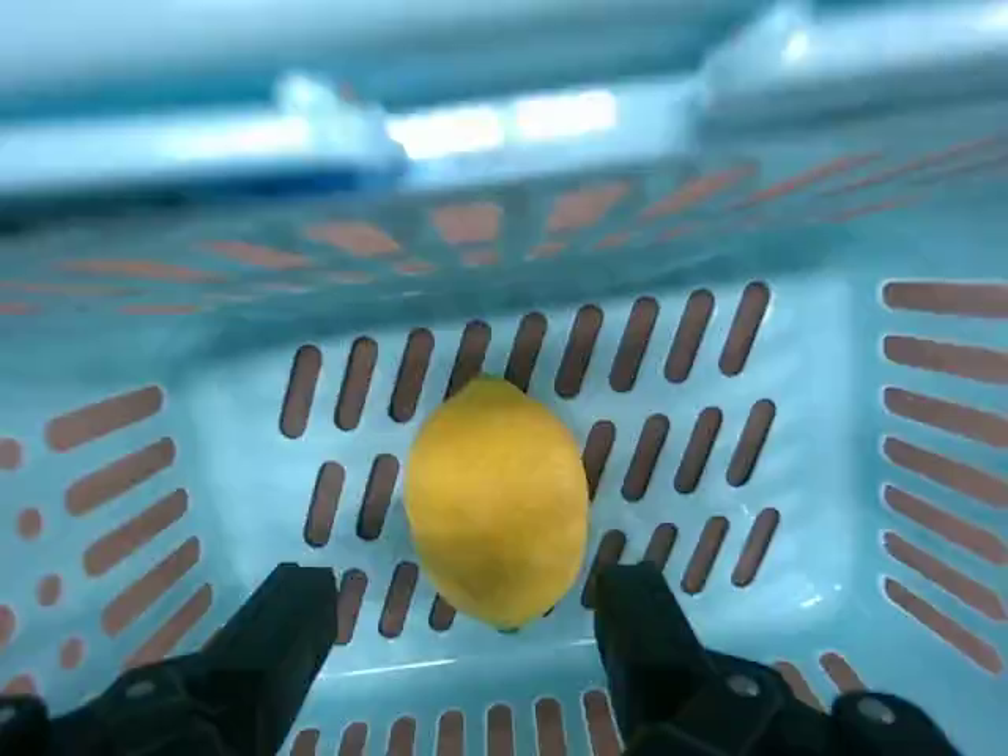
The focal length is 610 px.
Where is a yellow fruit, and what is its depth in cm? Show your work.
Position in the image: (496, 501)
Edge pixels: (421, 429), (574, 581)
Apparent size = sqrt((574 - 421)**2 + (581 - 429)**2) = 216 px
Physical size ~ 7.4 cm
Depth = focal length * physical size / apparent size = 610 * 7.4 / 216 = 20.9 cm
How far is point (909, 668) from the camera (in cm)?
22.5
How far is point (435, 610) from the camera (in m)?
0.259
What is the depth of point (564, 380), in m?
0.242
